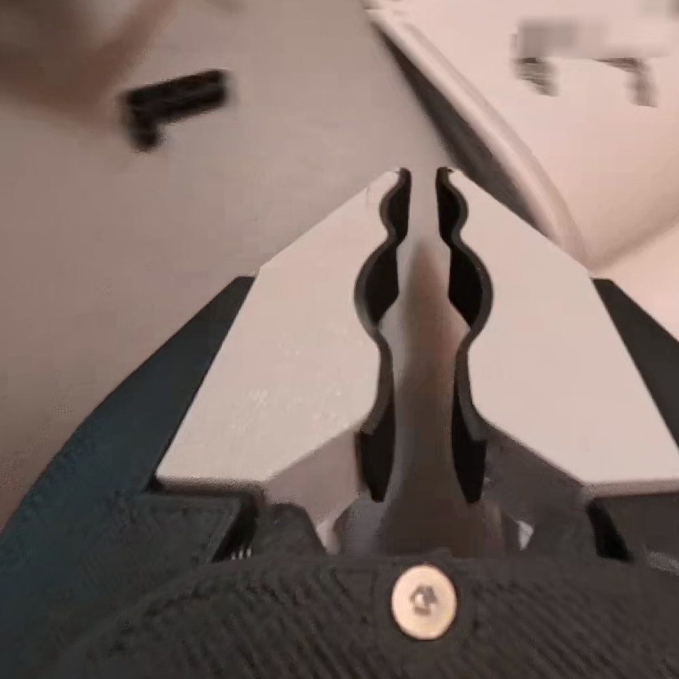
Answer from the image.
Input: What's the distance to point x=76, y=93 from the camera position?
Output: Its depth is about 170 millimeters.
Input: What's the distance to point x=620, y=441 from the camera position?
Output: Its depth is about 68 millimeters.
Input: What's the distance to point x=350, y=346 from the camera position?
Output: Its depth is about 84 millimeters.
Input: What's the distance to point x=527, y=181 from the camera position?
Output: Its depth is about 154 millimeters.
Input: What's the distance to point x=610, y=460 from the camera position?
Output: Its depth is about 66 millimeters.
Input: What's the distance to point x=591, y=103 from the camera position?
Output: Its depth is about 157 millimeters.
